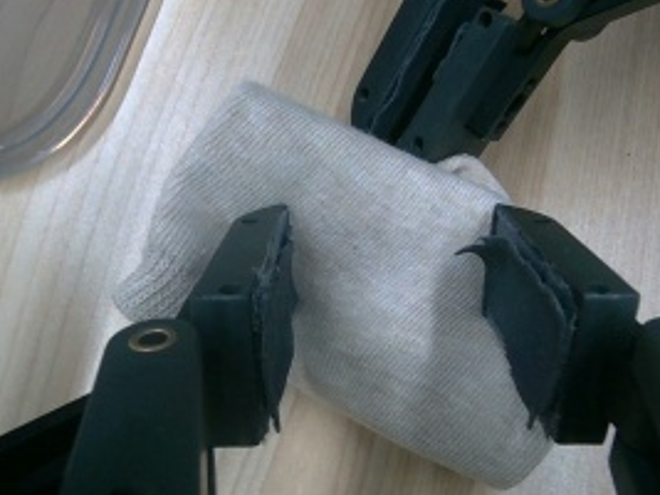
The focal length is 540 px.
Prompt: Find the difference in distance from the camera, point (287,129) versus point (13,486). A rough figure will do. Write numbers in words.
Response: Four centimetres.

Prompt: what is distance of point (540,253) to the camera
A rough figure will do. Write numbers in words.
Response: Eight centimetres.

Prompt: I need the actual distance from point (184,330) to the cloth @ (374,273), not the on-screen one. A rough figure will do. Write numbers in words.
Response: Four centimetres.

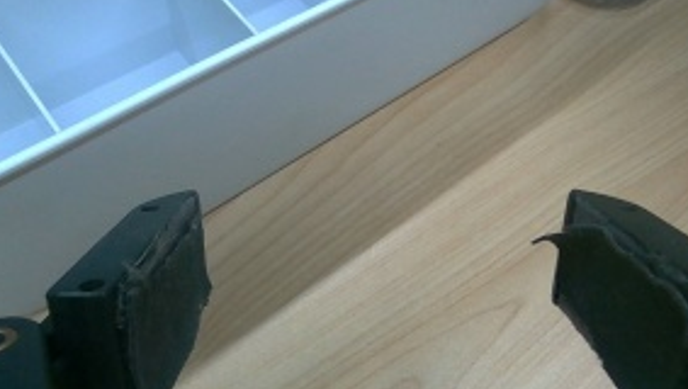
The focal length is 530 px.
Prompt: Find the difference in distance from the camera, point (657,120) versus point (271,98). A rough figure will do. Write numbers in words.
Response: Nine centimetres.

Prompt: what is distance of the tray wall @ (195,113) to the camera
A rough figure will do. Write numbers in words.
Response: Thirteen centimetres.

Prompt: I need the actual distance from the tray wall @ (195,113) to point (113,324), not the on-screen one. A rough figure will do. Write numbers in words.
Response: Seven centimetres.

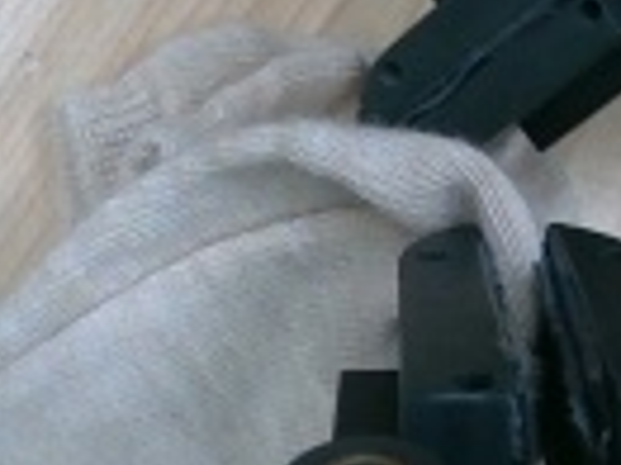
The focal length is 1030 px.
Prompt: Find the difference in distance from the camera, point (187,83) versus point (485,111). A rough figure will do. Write numbers in words.
Response: Three centimetres.

Prompt: what is distance of the sock @ (154,353) to the camera
A rough figure will do. Write numbers in words.
Response: Thirteen centimetres.

Prompt: I need the actual distance from point (116,400) to point (187,83), not the on-screen one. A rough figure will do. Write numbers in words.
Response: Five centimetres.

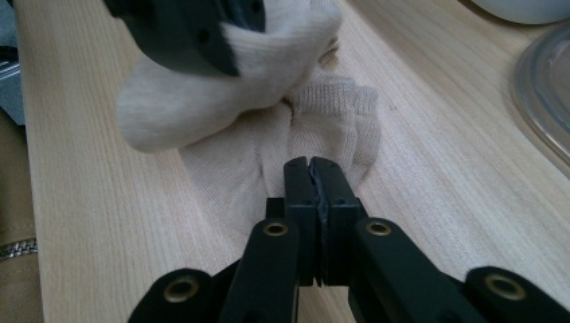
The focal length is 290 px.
Prompt: what is distance of the sock @ (330,113) to the camera
A rough figure will do. Write numbers in words.
Response: Eleven centimetres.

Prompt: I need the actual distance from point (366,16) to the sock @ (330,113), not the on-screen one. A rough figure will do. Write numbers in words.
Response: Eight centimetres.

